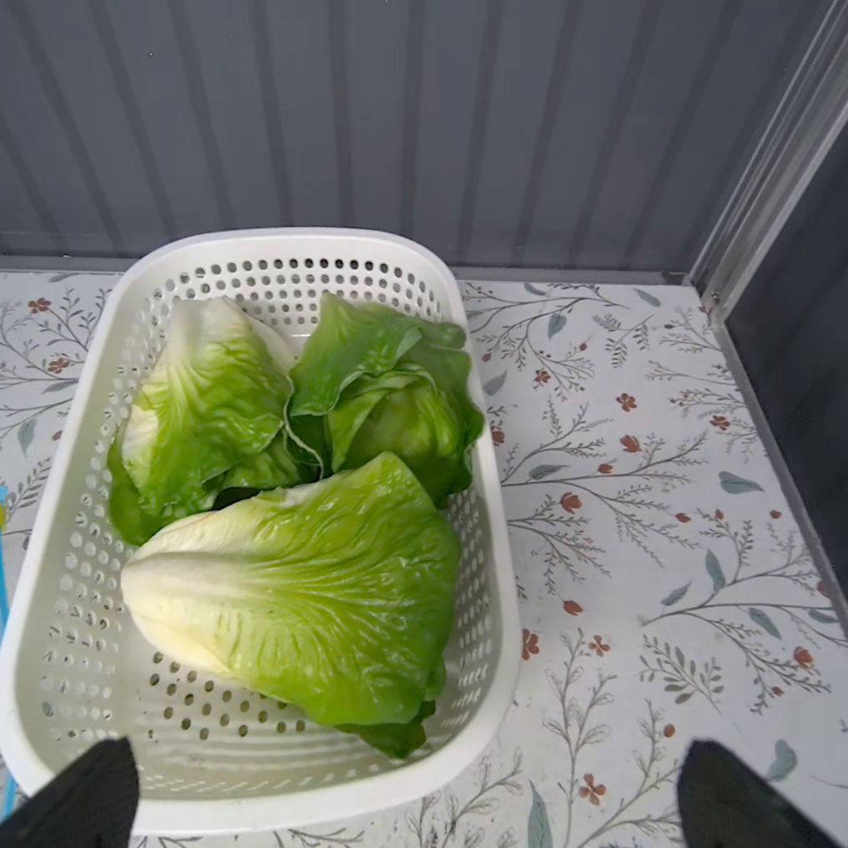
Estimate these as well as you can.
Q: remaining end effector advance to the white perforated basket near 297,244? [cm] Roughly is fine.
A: 37 cm or so.
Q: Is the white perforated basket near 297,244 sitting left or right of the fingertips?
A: I'm going with left.
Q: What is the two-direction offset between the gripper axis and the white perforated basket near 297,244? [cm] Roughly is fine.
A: It's 9 cm to the left and 3 cm up in the gripper's frame.
